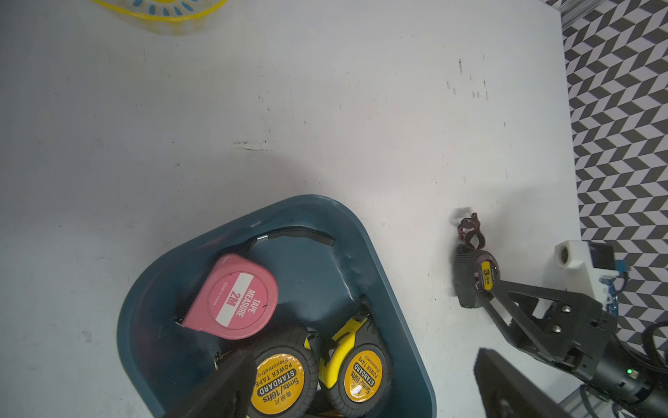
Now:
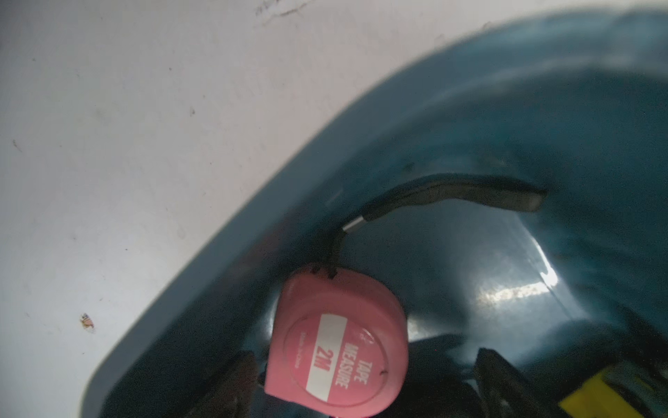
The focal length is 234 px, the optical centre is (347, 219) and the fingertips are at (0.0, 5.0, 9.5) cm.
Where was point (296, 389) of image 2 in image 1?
[208, 320]
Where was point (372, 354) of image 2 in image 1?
[261, 295]
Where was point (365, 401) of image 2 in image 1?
[250, 325]
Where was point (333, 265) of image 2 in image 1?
[248, 254]
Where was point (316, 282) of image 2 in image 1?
[239, 258]
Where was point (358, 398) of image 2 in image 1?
[247, 323]
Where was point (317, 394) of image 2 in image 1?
[222, 322]
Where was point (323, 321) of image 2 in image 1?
[240, 276]
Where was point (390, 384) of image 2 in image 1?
[266, 313]
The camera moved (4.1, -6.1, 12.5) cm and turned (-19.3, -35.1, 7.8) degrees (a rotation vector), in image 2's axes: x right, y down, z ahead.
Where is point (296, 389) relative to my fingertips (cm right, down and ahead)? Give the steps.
In image 1: (208, 320)
Lens distortion: small
Without the rotation = (208, 320) rotated by (19.3, 35.1, -7.8) degrees = (376, 232)
Parallax in y = 232 - 389 = -157 px
Pixels from centre = 232 - 219 = 13 px
Depth = (focal length · move down - pixels from centre · move ahead) / parallax = (234 · (-6.1) - 13 · 12.5) / (-157) = (-1427.4 - 162.5) / (-157) = -1589.9 / (-157) = 10.1 cm
Right of the camera ≈ -2.2 cm
Down from the camera ≈ 6.9 cm
Offset = (right, down, depth) - fingertips = (-2.2, 6.9, 10.1) - (0.0, 5.0, 9.5) = (-2.2, 1.9, 0.6) cm
Would closing now pinch that exact spot? no
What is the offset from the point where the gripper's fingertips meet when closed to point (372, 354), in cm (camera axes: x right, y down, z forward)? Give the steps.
In image 1: (261, 295)
Lens distortion: small
Without the rotation = (261, 295) rotated by (19.3, 35.1, -7.8) degrees = (416, 211)
Parallax in y = 211 - 354 = -143 px
Pixels from centre = 211 - 219 = -8 px
Depth = (focal length · move down - pixels from centre · move ahead) / parallax = (234 · (-6.1) - (-8) · 12.5) / (-143) = (-1427.4 - (-100)) / (-143) = -1327.4 / (-143) = 9.3 cm
Right of the camera ≈ 0.9 cm
Down from the camera ≈ 5.0 cm
Offset = (right, down, depth) - fingertips = (0.9, 5.0, 9.3) - (0.0, 5.0, 9.5) = (0.9, 0.0, -0.2) cm
Would closing now pinch that exact spot? yes
